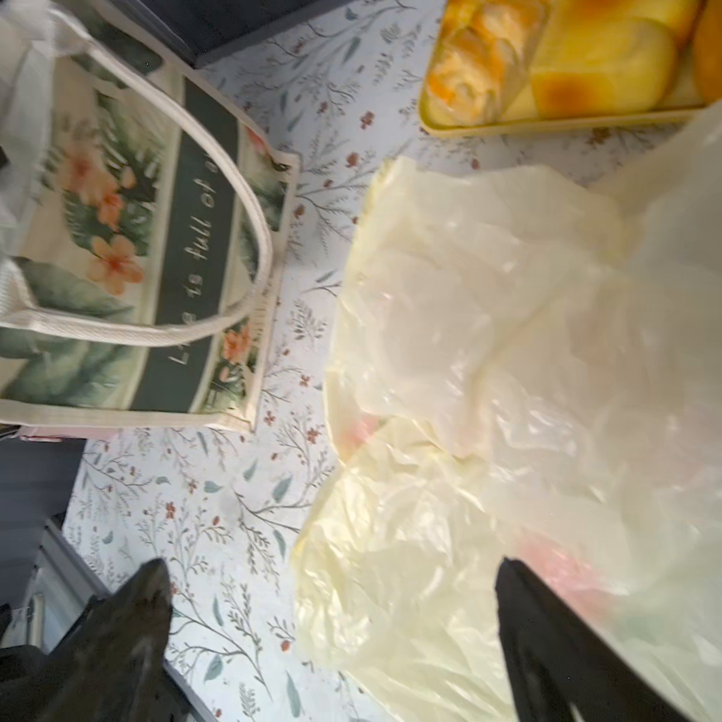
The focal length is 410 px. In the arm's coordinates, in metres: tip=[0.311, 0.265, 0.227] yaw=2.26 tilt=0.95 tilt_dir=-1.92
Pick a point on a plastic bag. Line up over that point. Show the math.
Plastic bag: at (631, 382)
Spot straight below the gripper: (523, 522)
Gap right in the picture: about 0.068 m
Gap up in the picture: about 0.057 m
Picture right, in the arm's axes = (cos(yaw), sin(yaw)) = (cos(2.26), sin(2.26)) = (-0.636, 0.772)
Picture up, in the arm's axes = (-sin(yaw), cos(yaw)) = (-0.772, -0.636)
Move = gap right * picture right + gap up * picture up = 0.068 * (-0.636, 0.772) + 0.057 * (-0.772, -0.636) = (-0.087, 0.016) m
New position = tip + move = (0.311, 0.265) + (-0.087, 0.016) = (0.224, 0.281) m
Length of the move = sqrt((-0.087)^2 + 0.016^2) = 0.088 m
Lined up already (within 0.02 m)? 0.088 >= 0.02, so no
